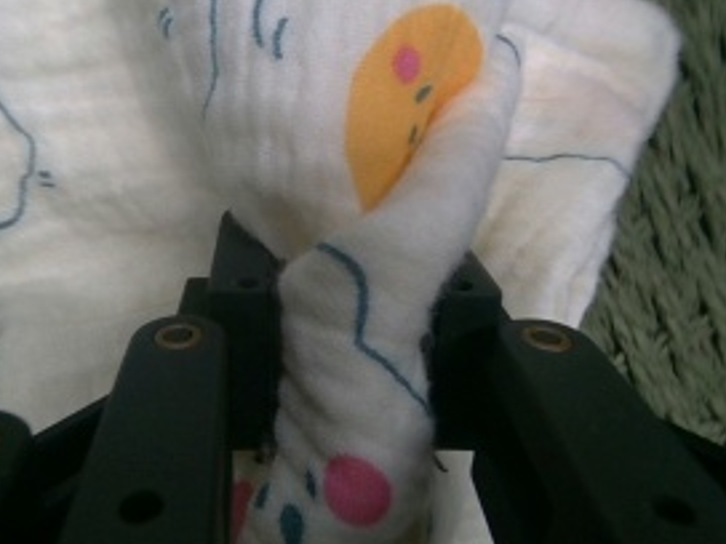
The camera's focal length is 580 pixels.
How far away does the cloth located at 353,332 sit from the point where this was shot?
approx. 8.4 centimeters
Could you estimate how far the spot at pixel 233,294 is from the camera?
approx. 8.0 centimeters
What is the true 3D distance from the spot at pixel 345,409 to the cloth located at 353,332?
approx. 1.1 centimeters
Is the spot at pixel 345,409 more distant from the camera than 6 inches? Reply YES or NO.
NO
